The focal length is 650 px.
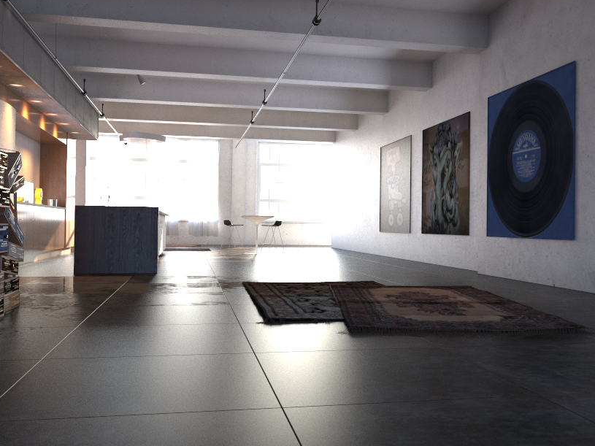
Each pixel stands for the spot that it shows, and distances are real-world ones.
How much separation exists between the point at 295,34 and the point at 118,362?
22.7 ft

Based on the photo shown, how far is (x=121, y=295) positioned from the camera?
6.52 meters

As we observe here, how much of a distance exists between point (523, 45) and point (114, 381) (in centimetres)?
758

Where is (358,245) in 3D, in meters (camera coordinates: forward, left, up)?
(18.11, -1.71, -0.63)

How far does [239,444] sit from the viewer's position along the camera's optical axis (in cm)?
211

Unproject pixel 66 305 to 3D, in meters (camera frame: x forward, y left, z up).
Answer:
(5.69, 1.99, -0.71)

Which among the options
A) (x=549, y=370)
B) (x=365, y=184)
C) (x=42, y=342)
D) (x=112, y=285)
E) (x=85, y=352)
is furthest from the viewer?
(x=365, y=184)

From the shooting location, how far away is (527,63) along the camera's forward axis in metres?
8.55

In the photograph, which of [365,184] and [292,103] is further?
[365,184]

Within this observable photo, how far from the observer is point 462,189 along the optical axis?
36.5 ft

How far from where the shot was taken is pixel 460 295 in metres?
6.39

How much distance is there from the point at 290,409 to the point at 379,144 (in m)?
14.1

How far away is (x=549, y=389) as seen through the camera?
282 cm

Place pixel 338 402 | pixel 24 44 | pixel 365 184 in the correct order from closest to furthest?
1. pixel 338 402
2. pixel 24 44
3. pixel 365 184

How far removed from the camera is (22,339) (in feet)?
13.3

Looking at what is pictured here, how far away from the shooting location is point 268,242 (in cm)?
2373

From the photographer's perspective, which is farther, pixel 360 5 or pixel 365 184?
pixel 365 184

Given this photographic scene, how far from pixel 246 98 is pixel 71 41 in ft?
14.5

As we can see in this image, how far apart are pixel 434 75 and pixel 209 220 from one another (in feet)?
40.7

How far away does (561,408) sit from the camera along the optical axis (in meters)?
2.52

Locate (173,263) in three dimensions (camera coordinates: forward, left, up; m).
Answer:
(11.95, 2.26, -0.73)

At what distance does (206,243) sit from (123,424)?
21031mm

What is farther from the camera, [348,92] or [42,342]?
[348,92]
